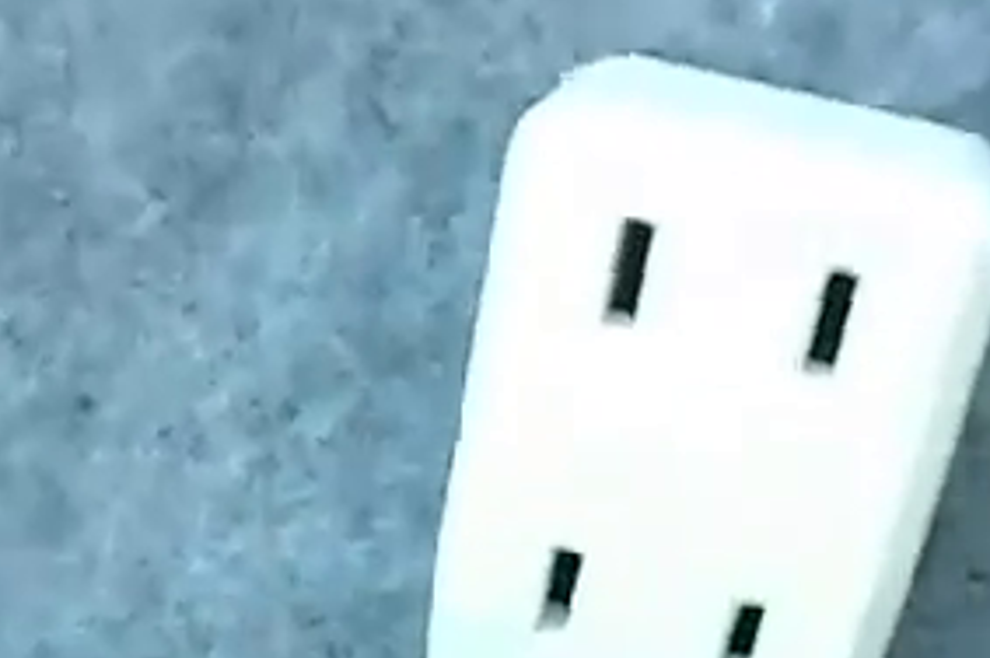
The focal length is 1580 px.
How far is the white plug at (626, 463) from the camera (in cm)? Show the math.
Physical size ≈ 2.9 cm
Edge pixels: (463, 426), (924, 531)
Size in the image = √((924 − 463)² + (531 − 426)²) = 473 px
Distance = focal length × physical size ÷ size in the image = 1580 × 2.9 ÷ 473 = 9.7 cm
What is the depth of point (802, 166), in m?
0.089
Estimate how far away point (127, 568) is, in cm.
13.1
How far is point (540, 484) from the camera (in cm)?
10.0
